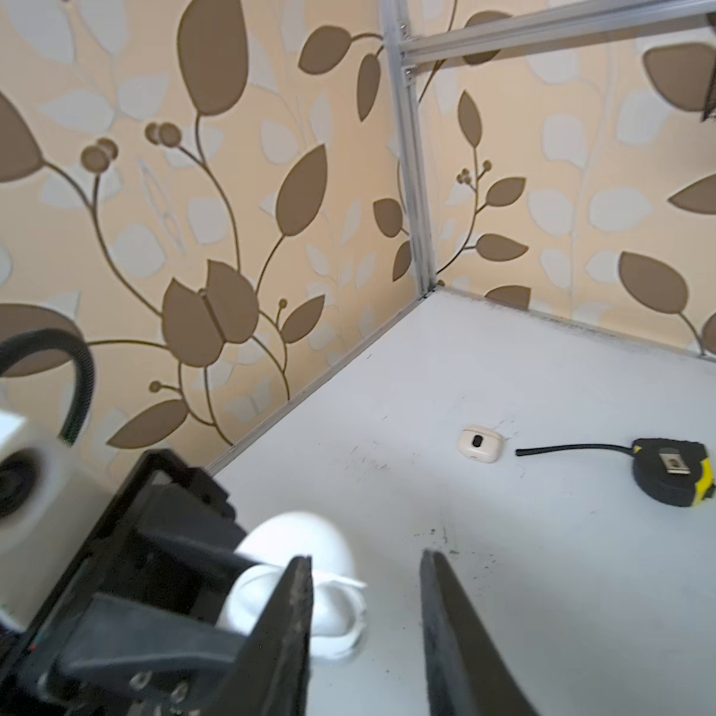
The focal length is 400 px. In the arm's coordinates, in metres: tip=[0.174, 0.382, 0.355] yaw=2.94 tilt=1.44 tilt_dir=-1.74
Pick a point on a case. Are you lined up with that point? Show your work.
Case: pixel (338, 613)
Where the gripper would land, going straight down: below the image
Gap right in the image ≈ -0.018 m
Gap up in the image ≈ 0.014 m
Image right, in the arm's axes = (cos(yaw), sin(yaw)) = (cos(2.94), sin(2.94)) = (-0.980, 0.200)
Image up, in the arm's axes = (-sin(yaw), cos(yaw)) = (-0.200, -0.980)
Move = gap right × image right + gap up × image up = -0.018 × (-0.980, 0.200) + 0.014 × (-0.200, -0.980) = (0.015, -0.017) m
Goal = tip + move = (0.174, 0.382) + (0.015, -0.017) = (0.189, 0.365) m
Length of the move = √(0.015² + (-0.017)²) = 0.023 m
Lined up (within 0.02 m)? 0.023 ≥ 0.02, so no
